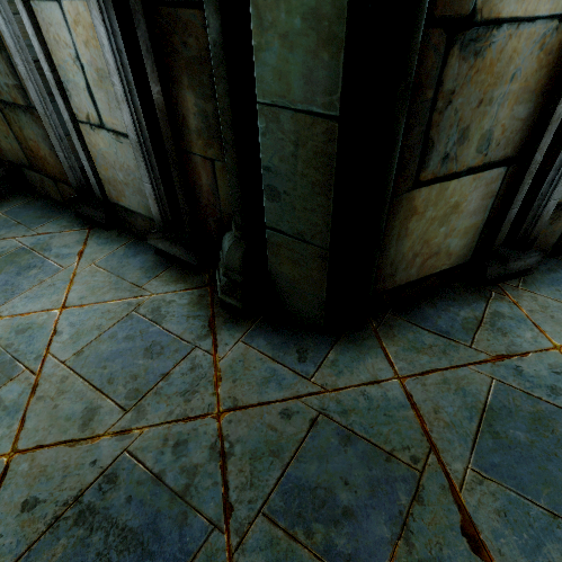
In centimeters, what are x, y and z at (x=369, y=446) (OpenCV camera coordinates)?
(40, 75, 160)

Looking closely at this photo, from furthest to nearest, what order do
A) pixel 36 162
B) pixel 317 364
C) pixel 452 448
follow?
pixel 36 162 > pixel 317 364 > pixel 452 448

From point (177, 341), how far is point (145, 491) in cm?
80

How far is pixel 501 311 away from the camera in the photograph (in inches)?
86.2

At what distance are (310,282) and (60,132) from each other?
2.20m

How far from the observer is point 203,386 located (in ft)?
6.11

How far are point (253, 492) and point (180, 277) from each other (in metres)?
1.50

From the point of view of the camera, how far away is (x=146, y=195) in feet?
7.96

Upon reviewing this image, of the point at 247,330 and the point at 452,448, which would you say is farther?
the point at 247,330

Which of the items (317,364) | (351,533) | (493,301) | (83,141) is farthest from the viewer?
(83,141)

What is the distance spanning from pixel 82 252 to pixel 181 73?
65.0 inches

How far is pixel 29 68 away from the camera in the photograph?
7.89 feet

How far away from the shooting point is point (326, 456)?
5.16 ft

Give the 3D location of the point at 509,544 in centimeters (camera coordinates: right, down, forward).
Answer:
(86, 99, 130)

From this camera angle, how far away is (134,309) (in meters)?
2.31

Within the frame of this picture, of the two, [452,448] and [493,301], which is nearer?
[452,448]

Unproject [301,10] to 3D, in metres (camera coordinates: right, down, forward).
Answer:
(0.07, -0.85, 1.17)

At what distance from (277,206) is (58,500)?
1568mm

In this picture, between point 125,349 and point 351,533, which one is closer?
point 351,533

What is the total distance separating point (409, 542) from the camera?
1.32 meters

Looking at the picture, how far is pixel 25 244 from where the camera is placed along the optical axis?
2.88 meters

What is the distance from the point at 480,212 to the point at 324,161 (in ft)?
3.70

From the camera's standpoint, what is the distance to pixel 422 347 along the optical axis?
2.00 metres
